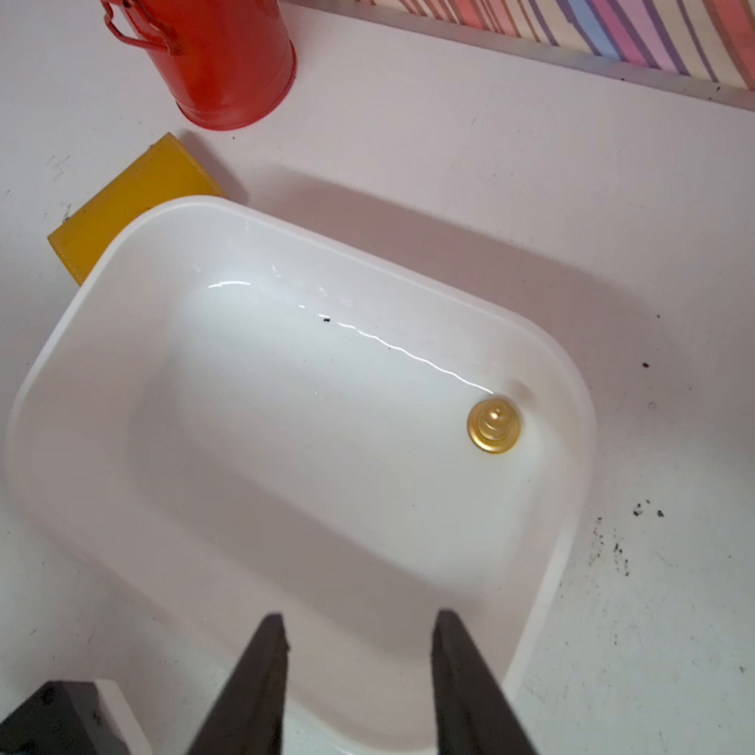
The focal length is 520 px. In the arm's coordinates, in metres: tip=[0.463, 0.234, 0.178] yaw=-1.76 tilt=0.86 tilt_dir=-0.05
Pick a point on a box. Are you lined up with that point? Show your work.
Box: at (81, 405)
Spot straight below the gripper: (416, 595)
Gap right in the image ≈ -0.181 m
Gap up in the image ≈ 0.087 m
Image right, in the arm's axes = (cos(yaw), sin(yaw)) = (cos(-1.76), sin(-1.76)) = (-0.188, -0.982)
Image up, in the arm's axes = (-sin(yaw), cos(yaw)) = (0.982, -0.188)
Move = gap right * image right + gap up * image up = -0.181 * (-0.188, -0.982) + 0.087 * (0.982, -0.188) = (0.119, 0.161) m
Goal = tip + move = (0.463, 0.234) + (0.119, 0.161) = (0.582, 0.395) m
Length of the move = sqrt(0.119^2 + 0.161^2) = 0.200 m
Lined up (within 0.02 m)? 0.200 >= 0.02, so no
